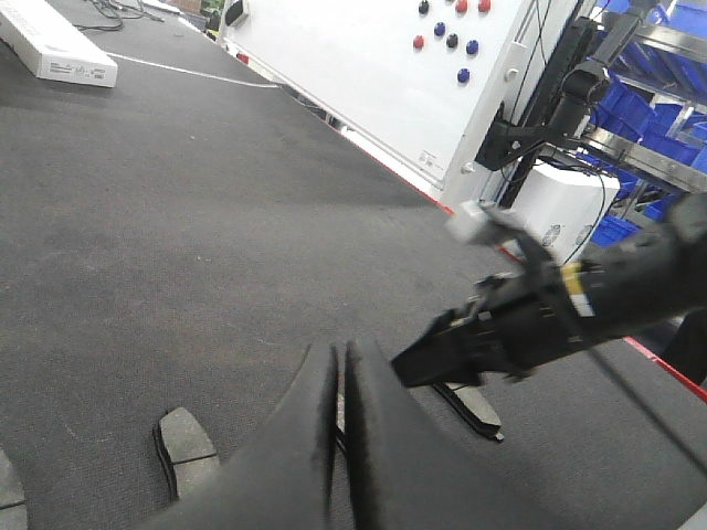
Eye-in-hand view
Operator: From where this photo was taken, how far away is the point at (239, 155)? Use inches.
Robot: 39.2 in.
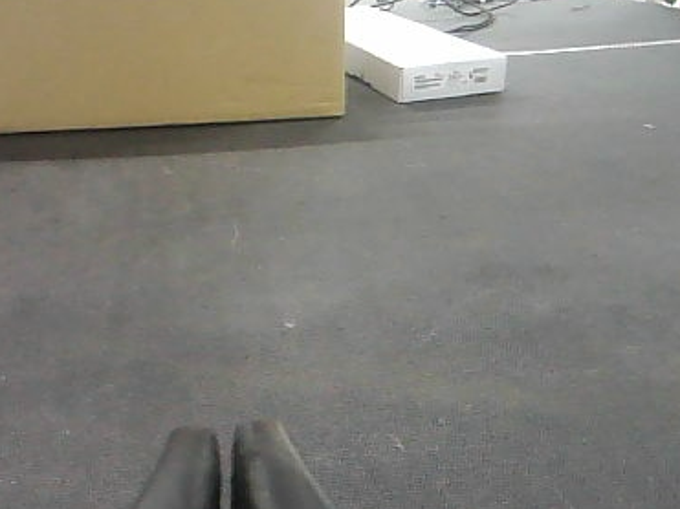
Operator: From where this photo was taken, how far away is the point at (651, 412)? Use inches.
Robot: 18.9 in.
